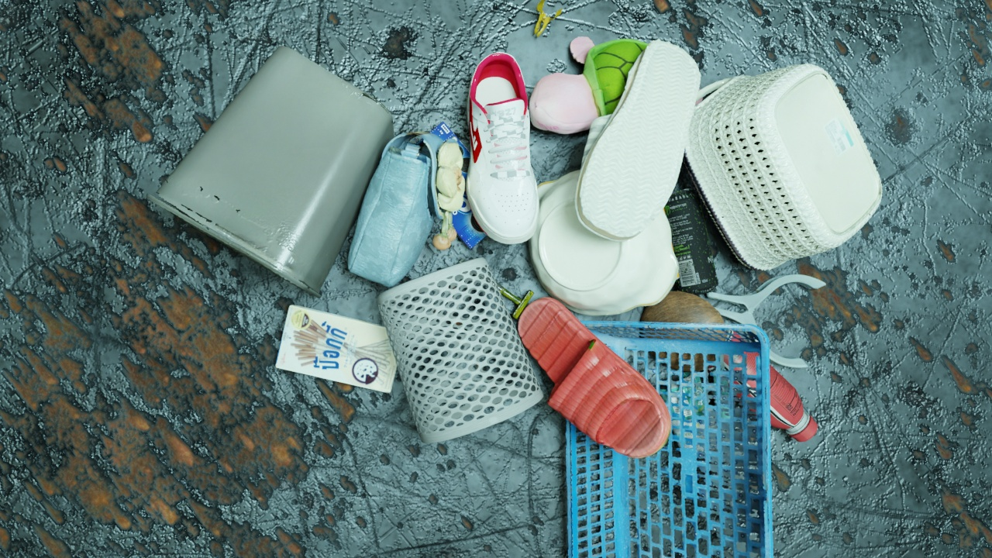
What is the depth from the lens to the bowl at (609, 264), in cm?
87.1
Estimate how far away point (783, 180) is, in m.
0.805
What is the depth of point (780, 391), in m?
0.903
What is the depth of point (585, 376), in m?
0.825
